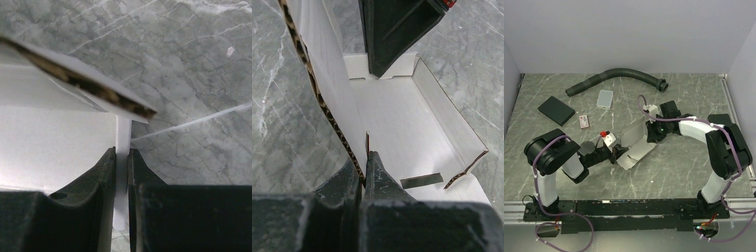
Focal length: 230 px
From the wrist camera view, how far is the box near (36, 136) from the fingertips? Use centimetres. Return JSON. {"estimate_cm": 7.0}
